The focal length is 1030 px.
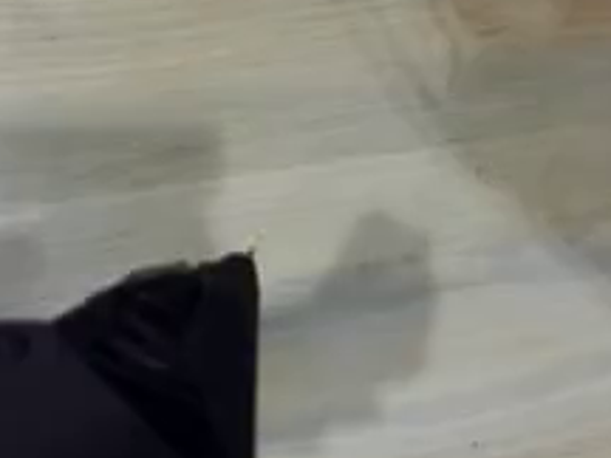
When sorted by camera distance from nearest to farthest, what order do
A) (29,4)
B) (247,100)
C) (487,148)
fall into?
(29,4) → (247,100) → (487,148)

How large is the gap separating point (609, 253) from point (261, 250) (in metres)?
0.17

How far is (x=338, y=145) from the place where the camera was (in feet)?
1.46

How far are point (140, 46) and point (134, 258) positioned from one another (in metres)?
0.09

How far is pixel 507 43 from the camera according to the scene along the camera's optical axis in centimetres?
46.6

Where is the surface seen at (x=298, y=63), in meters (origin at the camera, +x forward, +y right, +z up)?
(0.439, -0.003, 0.071)

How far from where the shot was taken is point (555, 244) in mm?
476

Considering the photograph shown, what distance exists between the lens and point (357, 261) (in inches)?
17.66

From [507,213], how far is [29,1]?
0.23 metres

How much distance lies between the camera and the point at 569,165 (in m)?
0.48

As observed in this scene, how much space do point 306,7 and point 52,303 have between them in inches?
6.47

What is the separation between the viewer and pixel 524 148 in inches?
18.50

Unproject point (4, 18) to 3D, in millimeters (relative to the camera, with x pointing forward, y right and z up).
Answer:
(404, -120, 84)

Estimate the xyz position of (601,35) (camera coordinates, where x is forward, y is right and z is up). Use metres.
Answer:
(0.480, 0.136, 0.089)

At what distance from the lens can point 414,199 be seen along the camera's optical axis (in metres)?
0.46

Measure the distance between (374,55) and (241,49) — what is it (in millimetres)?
59

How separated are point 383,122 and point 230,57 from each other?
73mm

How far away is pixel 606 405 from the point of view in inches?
19.11

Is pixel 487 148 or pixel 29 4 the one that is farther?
pixel 487 148

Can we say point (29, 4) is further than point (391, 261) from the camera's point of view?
No

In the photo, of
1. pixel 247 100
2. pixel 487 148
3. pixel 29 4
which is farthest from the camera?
pixel 487 148

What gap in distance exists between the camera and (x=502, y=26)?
1.526 ft
